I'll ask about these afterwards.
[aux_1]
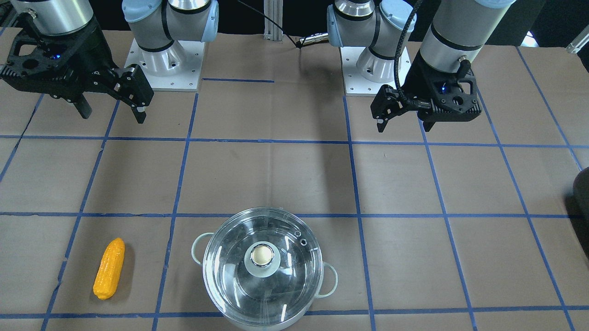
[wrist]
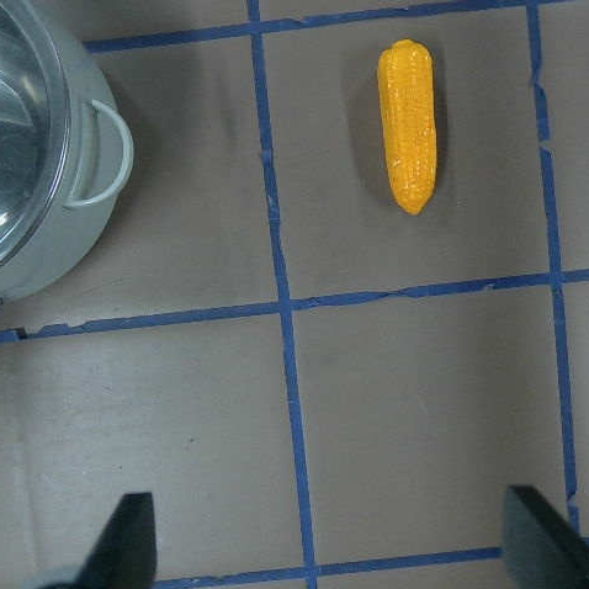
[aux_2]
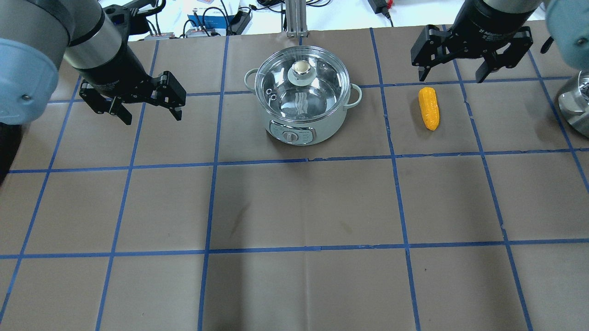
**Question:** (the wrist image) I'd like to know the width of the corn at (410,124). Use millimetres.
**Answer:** approx. 43 millimetres

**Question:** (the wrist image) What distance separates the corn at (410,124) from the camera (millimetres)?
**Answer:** approx. 456 millimetres

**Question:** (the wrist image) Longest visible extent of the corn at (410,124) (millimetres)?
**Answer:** approx. 138 millimetres

